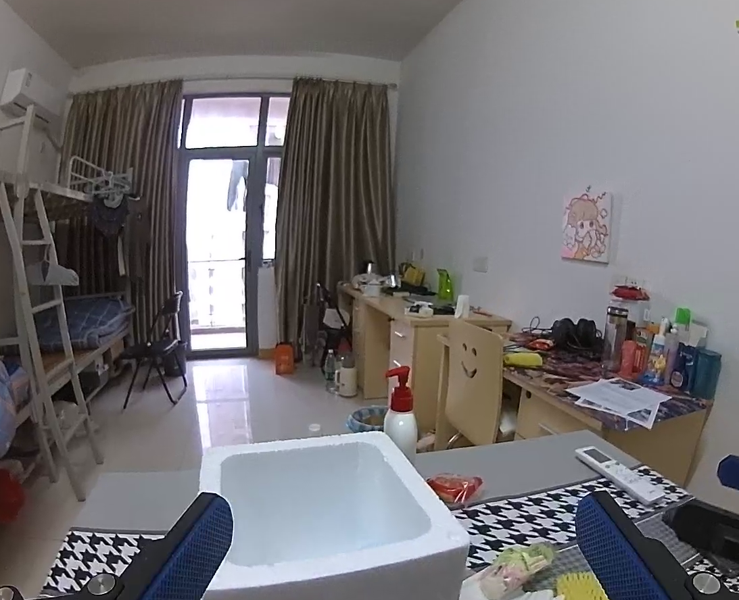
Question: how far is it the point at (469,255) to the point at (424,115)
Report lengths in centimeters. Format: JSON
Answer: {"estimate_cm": 153.9}

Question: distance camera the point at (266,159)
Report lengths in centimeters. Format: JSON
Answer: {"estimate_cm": 389.9}

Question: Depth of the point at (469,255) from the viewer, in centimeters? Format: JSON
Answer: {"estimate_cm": 265.2}

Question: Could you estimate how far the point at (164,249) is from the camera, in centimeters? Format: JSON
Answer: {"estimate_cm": 353.8}

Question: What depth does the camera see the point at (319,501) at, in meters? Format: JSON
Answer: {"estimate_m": 0.361}

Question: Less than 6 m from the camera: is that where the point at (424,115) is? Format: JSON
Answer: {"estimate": true}

